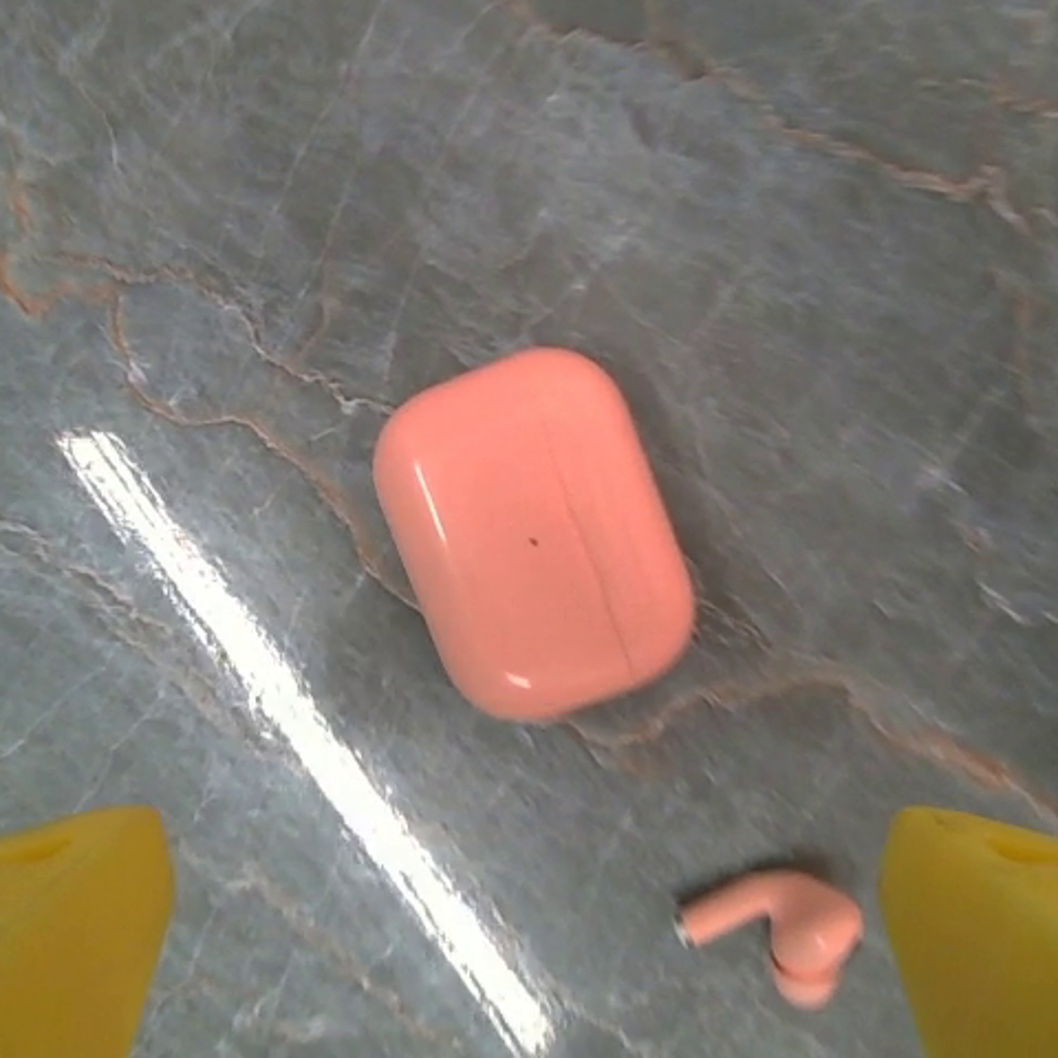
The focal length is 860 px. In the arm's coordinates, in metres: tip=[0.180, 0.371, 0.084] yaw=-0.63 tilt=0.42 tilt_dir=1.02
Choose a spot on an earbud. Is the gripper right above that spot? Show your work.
Earbud: at (814, 920)
Where the gripper would land: (535, 719)
Error right in the image ≈ 0.050 m
Error up in the image ≈ -0.038 m
Image right, in the arm's axes = (cos(yaw), sin(yaw)) = (cos(-0.63), sin(-0.63)) = (0.808, -0.589)
Image up, in the arm's axes = (-sin(yaw), cos(yaw)) = (0.589, 0.808)
Move = error right × image right + error up × image up = 0.050 × (0.808, -0.589) + (-0.038) × (0.589, 0.808) = (0.018, -0.060) m
New position = tip + move = (0.180, 0.371) + (0.018, -0.060) = (0.198, 0.311) m
Distance to move = √(0.018² + (-0.060)²) = 0.063 m
Lined up (within 0.02 m)? 0.063 ≥ 0.02, so no
